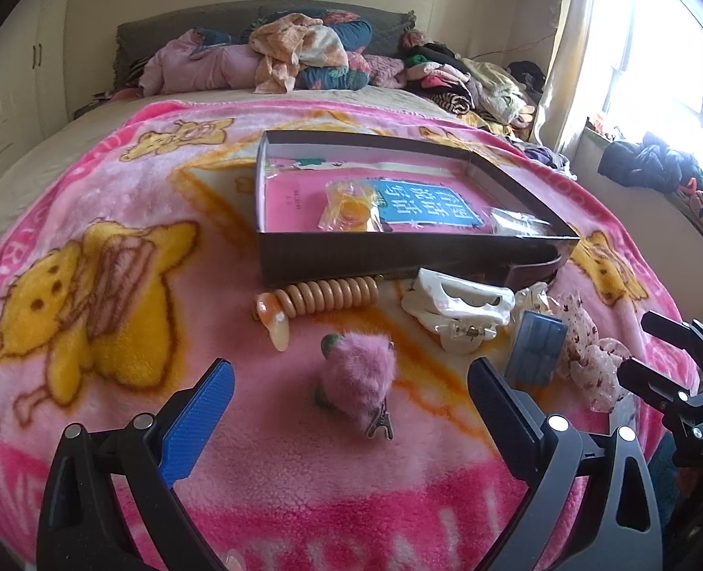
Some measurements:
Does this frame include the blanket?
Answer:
Yes
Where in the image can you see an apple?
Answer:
Not in frame
